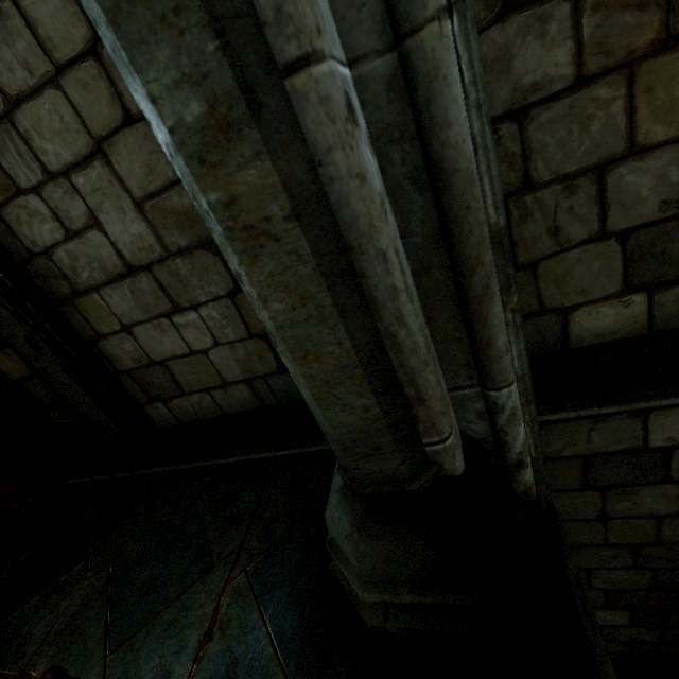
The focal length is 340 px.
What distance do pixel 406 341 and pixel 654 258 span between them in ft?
6.69

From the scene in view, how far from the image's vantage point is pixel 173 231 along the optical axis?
7.45 feet

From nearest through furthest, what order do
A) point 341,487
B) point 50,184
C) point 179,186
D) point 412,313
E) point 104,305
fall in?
point 412,313, point 341,487, point 179,186, point 50,184, point 104,305

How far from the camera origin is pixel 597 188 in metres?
1.71

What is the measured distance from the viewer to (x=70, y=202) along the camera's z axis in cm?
229

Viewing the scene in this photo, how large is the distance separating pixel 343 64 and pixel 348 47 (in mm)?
57

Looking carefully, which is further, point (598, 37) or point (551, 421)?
point (551, 421)

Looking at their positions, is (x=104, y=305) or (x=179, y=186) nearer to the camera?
(x=179, y=186)

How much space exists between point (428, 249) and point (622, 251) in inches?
71.8

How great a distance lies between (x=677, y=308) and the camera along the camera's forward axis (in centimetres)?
195

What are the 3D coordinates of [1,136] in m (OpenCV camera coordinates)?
(-2.11, -1.27, 2.12)

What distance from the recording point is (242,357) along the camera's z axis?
2.74 meters

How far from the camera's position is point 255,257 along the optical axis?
0.53 metres

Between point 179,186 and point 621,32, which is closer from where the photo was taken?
point 621,32

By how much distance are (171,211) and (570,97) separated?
7.40ft

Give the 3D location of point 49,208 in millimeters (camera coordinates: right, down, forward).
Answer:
(-2002, -904, 2342)

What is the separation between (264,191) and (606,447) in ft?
8.49

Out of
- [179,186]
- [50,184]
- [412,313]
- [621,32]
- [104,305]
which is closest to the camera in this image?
[412,313]

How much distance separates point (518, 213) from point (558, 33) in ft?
2.42

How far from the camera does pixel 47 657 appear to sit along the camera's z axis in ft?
6.63

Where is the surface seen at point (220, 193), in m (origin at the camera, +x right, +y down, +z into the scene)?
(-0.17, -0.21, 0.49)

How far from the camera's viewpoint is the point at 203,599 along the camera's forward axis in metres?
1.95

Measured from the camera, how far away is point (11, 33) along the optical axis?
5.95 ft
